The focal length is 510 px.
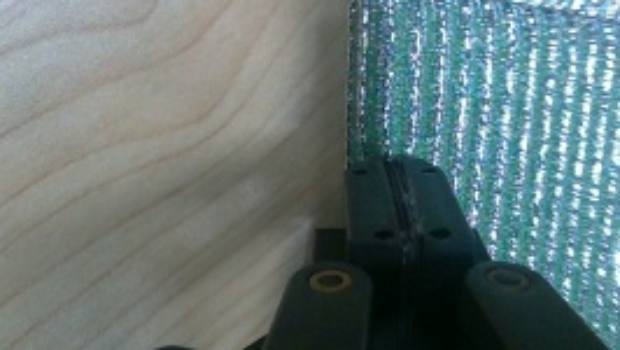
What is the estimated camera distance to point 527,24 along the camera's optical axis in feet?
0.373

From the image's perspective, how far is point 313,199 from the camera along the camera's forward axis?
0.420 ft

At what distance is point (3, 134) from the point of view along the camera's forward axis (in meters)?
0.113

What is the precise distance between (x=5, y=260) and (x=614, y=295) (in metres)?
0.153

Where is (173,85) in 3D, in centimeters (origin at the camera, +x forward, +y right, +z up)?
(11.8, -3.1, 2.1)

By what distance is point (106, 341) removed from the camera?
0.122 metres

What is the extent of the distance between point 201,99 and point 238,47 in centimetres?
1.5

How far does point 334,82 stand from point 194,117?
0.034 meters

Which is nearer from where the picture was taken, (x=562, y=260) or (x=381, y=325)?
(x=381, y=325)

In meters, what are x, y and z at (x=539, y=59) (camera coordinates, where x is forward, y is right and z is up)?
(0.116, 0.054, 0.027)

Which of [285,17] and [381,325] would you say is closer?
[381,325]

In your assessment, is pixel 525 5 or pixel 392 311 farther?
pixel 525 5

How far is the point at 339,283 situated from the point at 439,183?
3.3 cm

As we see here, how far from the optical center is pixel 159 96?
0.387 ft

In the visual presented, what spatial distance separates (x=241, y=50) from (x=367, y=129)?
0.035 m

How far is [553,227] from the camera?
0.126 metres

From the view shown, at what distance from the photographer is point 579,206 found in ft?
0.413

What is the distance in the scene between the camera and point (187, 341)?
0.126 metres

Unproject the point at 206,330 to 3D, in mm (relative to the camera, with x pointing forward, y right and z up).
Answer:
(127, -26, -39)

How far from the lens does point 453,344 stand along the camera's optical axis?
8.1 centimetres

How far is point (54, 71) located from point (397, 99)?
75mm
